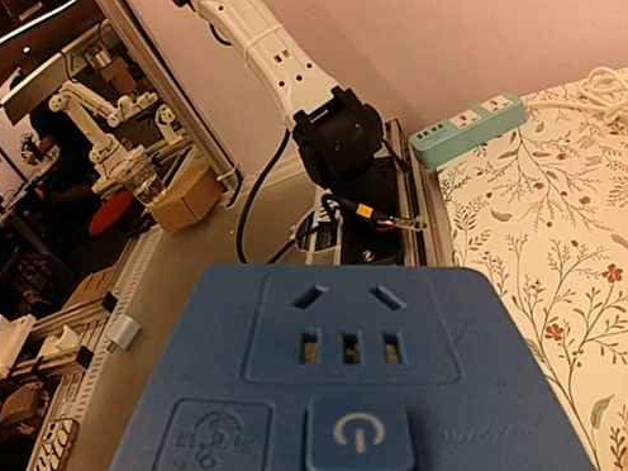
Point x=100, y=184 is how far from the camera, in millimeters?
The camera is 1204 millimetres from point x=100, y=184.
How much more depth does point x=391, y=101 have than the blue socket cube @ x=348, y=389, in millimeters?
590 millimetres, approximately.
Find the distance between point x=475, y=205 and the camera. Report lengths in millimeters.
It's about 444 millimetres away.
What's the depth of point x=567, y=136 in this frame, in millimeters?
Approximately 451 millimetres.
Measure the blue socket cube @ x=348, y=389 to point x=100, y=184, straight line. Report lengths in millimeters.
Best guess: 1335 millimetres.
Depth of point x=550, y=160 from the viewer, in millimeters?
435 millimetres, roughly.
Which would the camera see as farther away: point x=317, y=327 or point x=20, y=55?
My answer is point x=20, y=55.
